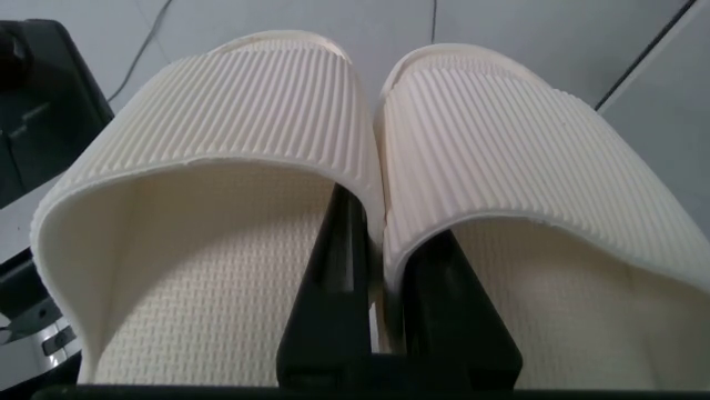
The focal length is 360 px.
<question>distance from pixel (444, 38) to pixel (77, 216) in cm?</question>
<answer>About 52.6cm</answer>
<question>Could you figure out which of pixel (81, 247) and pixel (660, 52) is farther away?</question>
<answer>Pixel (660, 52)</answer>
<question>distance from pixel (670, 37) to pixel (660, 52) in cm?</question>
<answer>About 1.4cm</answer>
<question>distance from pixel (81, 247) to pixel (186, 180) in cm?</question>
<answer>About 3.7cm</answer>
<question>Do you think pixel (444, 38) or pixel (77, 216) is closer to the camera?</question>
<answer>Pixel (77, 216)</answer>
<question>Depth estimate for pixel (670, 37), please. Report lengths in cm.</question>
<answer>About 25.2cm</answer>
<question>Which object lies further away from the lens, pixel (351, 43) or pixel (186, 180)?</question>
<answer>Pixel (351, 43)</answer>
